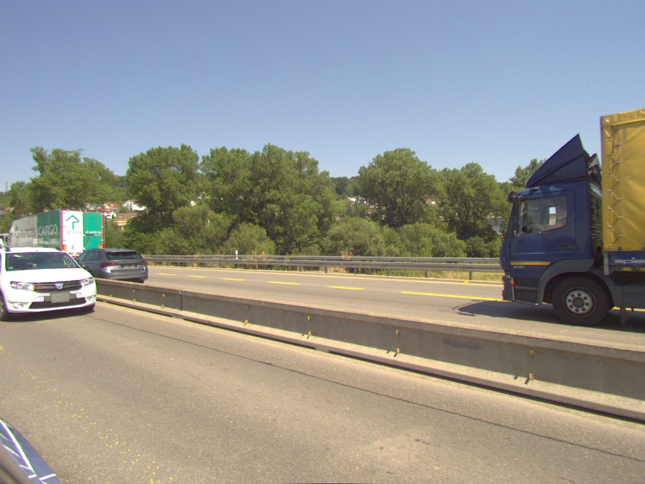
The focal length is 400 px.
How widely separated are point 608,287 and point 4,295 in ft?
40.6

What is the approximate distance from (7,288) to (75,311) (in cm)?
162

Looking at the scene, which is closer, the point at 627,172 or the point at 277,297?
the point at 627,172

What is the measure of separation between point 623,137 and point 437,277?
10813 mm

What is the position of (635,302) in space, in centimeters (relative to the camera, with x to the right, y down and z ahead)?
(511, 96, 642)

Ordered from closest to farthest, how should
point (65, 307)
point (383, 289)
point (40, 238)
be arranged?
1. point (65, 307)
2. point (383, 289)
3. point (40, 238)

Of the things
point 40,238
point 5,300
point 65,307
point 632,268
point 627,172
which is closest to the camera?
point 632,268

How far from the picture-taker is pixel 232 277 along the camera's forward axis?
19.4 meters

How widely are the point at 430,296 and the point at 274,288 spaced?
5.24 metres

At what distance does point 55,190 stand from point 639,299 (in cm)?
9452

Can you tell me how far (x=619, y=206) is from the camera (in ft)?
21.6

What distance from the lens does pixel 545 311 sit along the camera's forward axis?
26.1 ft

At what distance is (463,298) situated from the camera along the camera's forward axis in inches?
417

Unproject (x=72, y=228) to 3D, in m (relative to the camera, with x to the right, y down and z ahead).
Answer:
(-16.40, -0.83, 26.92)

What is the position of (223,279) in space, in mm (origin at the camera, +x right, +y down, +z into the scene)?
(-4464, 1622, 18255)

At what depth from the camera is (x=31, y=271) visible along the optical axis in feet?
32.4

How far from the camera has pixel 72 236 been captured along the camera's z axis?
88.3 ft

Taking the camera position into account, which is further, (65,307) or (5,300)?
(65,307)

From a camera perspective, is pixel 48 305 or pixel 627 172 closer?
pixel 627 172

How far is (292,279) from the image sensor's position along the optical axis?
17616 mm

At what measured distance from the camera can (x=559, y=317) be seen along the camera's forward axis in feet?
24.3

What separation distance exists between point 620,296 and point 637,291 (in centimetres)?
96

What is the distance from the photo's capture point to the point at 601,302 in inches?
267
